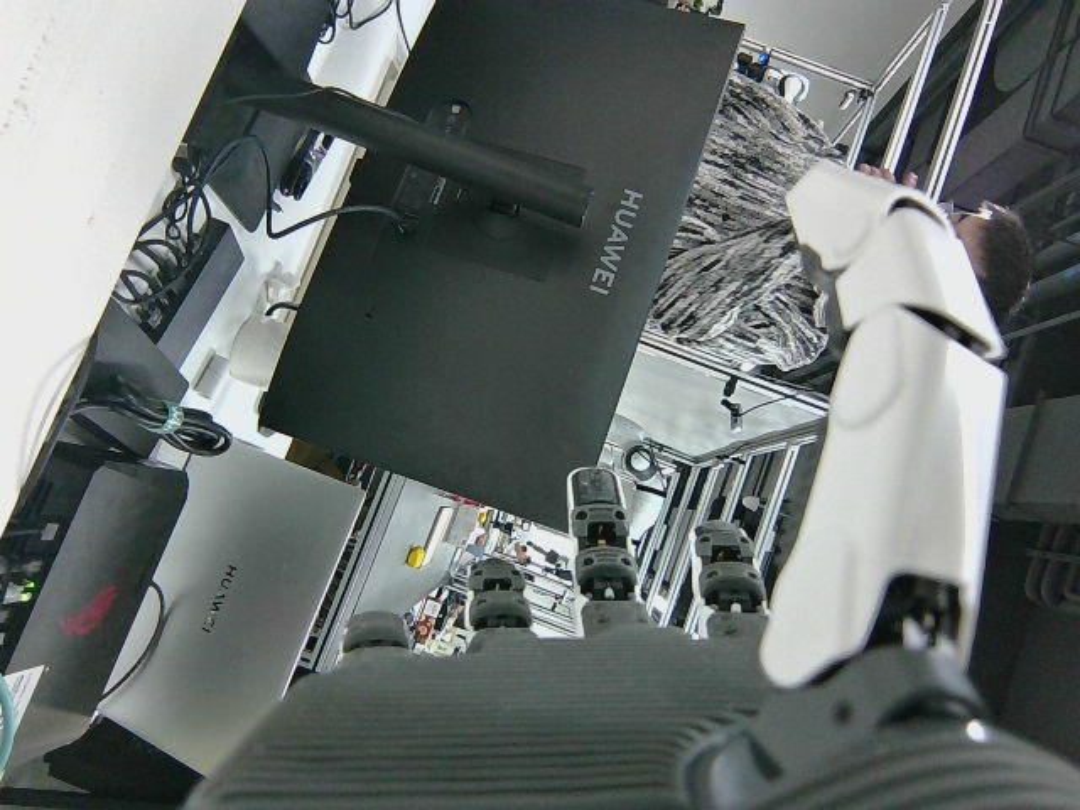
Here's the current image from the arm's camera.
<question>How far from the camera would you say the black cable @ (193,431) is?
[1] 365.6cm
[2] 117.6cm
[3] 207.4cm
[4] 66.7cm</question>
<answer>[4] 66.7cm</answer>
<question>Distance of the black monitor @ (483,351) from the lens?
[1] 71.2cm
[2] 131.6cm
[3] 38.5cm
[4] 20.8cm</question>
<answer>[1] 71.2cm</answer>
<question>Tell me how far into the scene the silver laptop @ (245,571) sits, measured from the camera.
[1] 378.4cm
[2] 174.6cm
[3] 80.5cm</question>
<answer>[3] 80.5cm</answer>
